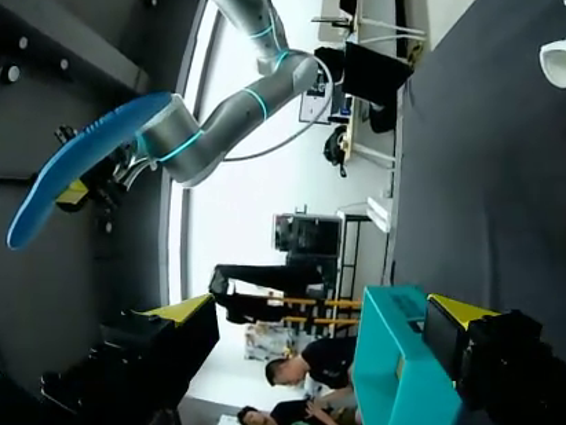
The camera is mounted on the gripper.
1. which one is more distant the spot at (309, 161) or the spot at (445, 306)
For the spot at (309, 161) versus the spot at (445, 306), the deeper object is the spot at (309, 161).
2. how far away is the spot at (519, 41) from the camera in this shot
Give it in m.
Measured from the camera, the spot at (519, 41) is 0.27 m away.
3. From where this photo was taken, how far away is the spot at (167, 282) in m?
The spot at (167, 282) appears at a camera distance of 2.97 m.
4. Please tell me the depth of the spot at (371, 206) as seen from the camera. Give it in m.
From the viewpoint of this photo, the spot at (371, 206) is 2.91 m away.
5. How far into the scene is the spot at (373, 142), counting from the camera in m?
In this image, the depth of the spot at (373, 142) is roughly 2.88 m.
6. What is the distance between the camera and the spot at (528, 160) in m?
The depth at the spot at (528, 160) is 0.29 m.
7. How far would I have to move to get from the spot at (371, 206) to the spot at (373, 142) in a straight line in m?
The distance of the spot at (371, 206) from the spot at (373, 142) is about 0.69 m.
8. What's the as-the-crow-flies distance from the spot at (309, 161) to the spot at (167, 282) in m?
The spot at (167, 282) lies at a distance from the spot at (309, 161) of about 2.08 m.
